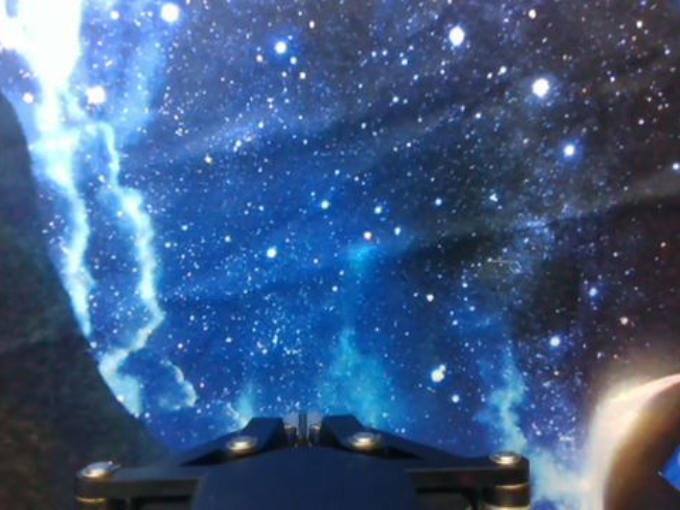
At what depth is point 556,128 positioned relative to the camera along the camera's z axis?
13.71 inches

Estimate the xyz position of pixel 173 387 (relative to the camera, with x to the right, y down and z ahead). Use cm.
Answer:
(-9.0, 7.2, 34.5)

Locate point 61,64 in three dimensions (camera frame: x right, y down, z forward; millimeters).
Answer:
(-134, -92, 303)

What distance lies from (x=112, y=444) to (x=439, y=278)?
0.659ft

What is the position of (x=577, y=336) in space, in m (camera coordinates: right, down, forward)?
(0.134, 0.046, 0.370)

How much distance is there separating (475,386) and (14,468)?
0.258m

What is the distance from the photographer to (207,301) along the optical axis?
0.338 meters

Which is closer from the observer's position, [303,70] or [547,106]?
[303,70]

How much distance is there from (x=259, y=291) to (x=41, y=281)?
0.111 m

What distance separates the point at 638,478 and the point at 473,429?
11.2cm

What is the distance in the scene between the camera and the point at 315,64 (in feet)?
1.057

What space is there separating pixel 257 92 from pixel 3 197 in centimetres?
13.6

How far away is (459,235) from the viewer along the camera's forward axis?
35.2cm

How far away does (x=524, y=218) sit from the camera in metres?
0.354

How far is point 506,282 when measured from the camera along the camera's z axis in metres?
0.360

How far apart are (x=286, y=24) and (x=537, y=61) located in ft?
0.434

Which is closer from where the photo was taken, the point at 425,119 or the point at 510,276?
the point at 425,119

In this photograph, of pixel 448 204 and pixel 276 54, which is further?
pixel 448 204

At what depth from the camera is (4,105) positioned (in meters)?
0.303

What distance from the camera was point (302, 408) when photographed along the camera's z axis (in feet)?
1.179

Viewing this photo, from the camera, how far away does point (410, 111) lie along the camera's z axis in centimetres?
33.5
